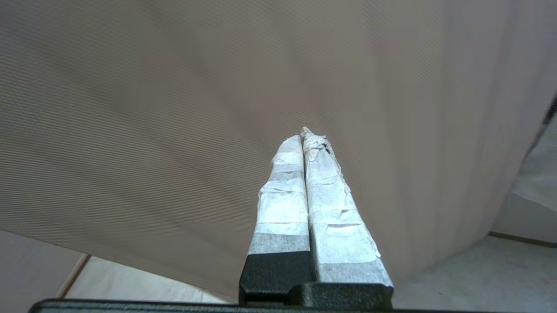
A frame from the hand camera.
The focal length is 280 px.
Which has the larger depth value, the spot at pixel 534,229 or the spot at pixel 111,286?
spot at pixel 111,286
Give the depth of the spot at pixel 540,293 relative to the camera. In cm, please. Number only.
55.5
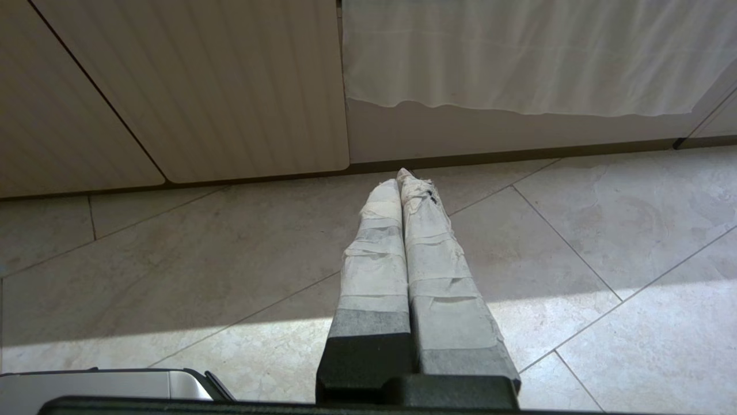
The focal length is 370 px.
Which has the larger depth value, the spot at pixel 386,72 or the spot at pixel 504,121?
spot at pixel 504,121
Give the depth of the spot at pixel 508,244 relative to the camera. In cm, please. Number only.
81.6
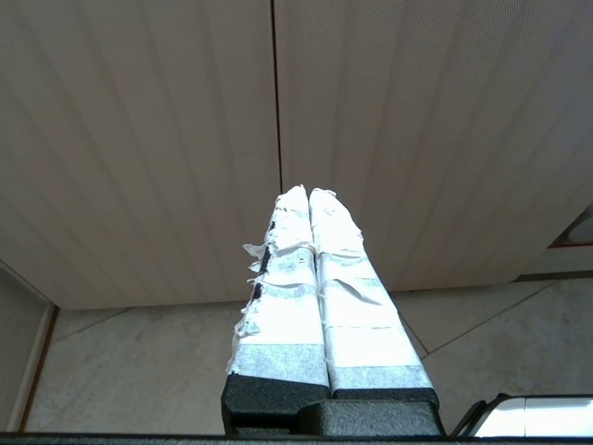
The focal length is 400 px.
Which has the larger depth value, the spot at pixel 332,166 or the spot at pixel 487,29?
spot at pixel 332,166
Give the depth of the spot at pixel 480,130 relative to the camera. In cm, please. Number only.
43.1
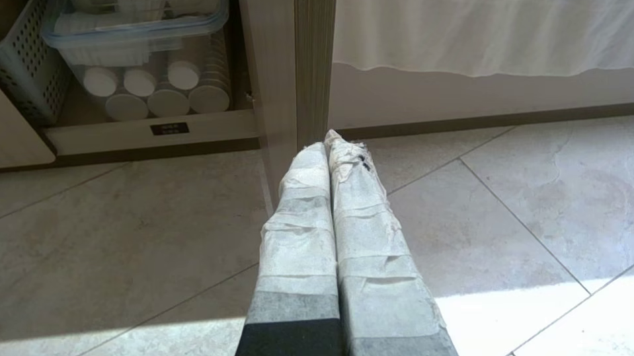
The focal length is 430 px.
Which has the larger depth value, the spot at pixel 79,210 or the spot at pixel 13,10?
spot at pixel 79,210
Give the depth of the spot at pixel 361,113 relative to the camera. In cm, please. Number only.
85.0
